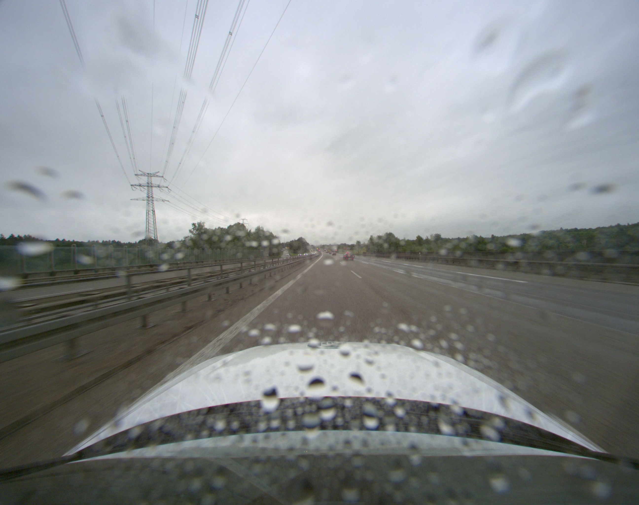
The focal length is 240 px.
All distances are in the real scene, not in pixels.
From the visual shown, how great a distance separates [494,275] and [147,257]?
39946mm

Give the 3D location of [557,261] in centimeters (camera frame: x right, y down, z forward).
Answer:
(1571, 67, 1609)

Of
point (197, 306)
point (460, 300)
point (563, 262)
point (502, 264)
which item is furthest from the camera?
point (502, 264)

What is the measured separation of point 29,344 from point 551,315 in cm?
916

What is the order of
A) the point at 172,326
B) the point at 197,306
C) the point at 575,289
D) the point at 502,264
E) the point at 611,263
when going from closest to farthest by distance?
the point at 172,326
the point at 197,306
the point at 575,289
the point at 611,263
the point at 502,264

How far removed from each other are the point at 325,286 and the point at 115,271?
98.4ft

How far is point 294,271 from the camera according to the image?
1999 centimetres

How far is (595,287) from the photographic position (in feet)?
32.0

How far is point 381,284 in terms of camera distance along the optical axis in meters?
11.4

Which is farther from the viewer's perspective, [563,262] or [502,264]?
[502,264]

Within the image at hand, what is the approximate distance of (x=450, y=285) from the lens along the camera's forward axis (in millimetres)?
10893

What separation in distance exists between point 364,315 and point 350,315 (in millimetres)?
353

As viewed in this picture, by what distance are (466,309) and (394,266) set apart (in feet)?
65.7

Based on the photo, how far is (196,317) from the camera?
5.71 m

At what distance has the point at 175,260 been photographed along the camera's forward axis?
39.8 meters

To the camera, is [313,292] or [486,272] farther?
[486,272]

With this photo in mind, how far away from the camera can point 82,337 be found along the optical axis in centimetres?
315

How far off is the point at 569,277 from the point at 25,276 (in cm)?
3911

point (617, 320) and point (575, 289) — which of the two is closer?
point (617, 320)

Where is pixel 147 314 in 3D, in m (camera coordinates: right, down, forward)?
(-3.24, 1.15, 4.41)

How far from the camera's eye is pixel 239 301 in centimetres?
764

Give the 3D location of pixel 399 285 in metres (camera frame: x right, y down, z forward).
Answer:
(3.52, 1.60, 11.08)

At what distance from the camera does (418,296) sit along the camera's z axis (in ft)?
27.6
